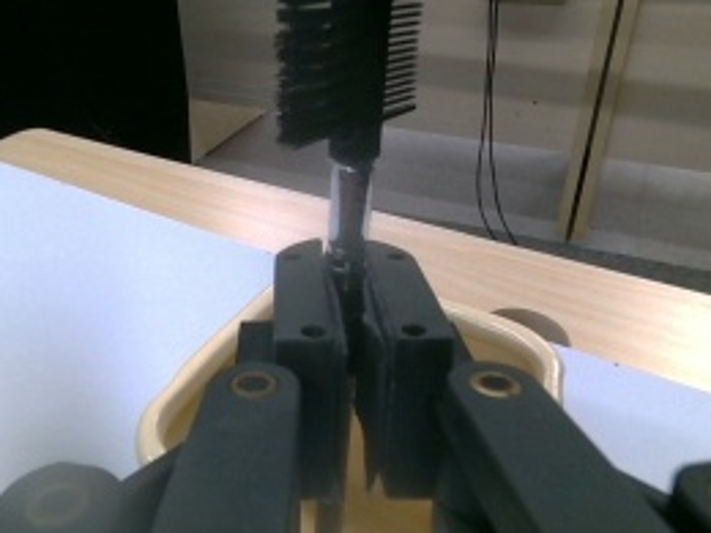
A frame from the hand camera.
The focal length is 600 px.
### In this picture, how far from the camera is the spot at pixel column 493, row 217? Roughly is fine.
5 feet

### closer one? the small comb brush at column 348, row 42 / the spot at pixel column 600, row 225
The small comb brush at column 348, row 42

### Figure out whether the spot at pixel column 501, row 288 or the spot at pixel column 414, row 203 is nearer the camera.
The spot at pixel column 501, row 288

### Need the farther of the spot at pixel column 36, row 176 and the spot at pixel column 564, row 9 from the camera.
The spot at pixel column 564, row 9

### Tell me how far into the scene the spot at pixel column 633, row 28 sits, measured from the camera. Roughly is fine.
4 feet

